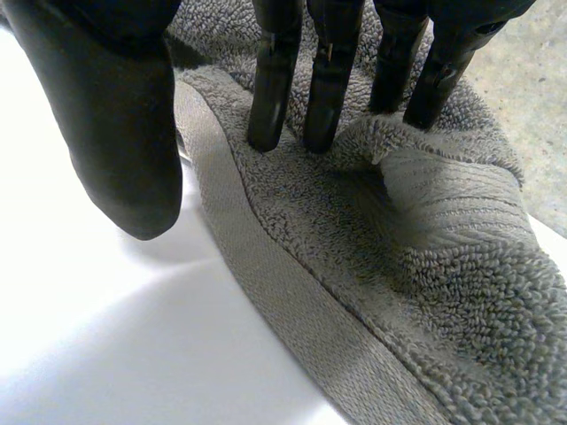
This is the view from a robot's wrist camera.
Is the separation between the spot at pixel (506, 34) and the camera under 200 millimetres?
Answer: no
Under 600 millimetres from the camera, the spot at pixel (566, 191)?
Answer: yes
The spot at pixel (527, 160): less than 1100 millimetres from camera?
Answer: yes
Say the depth of the spot at pixel (485, 81).
Answer: 465 millimetres
Find the distance between the spot at pixel (553, 238) and the camera.
Answer: 427 millimetres
Range to the spot at pixel (513, 119)?
Answer: 455 millimetres
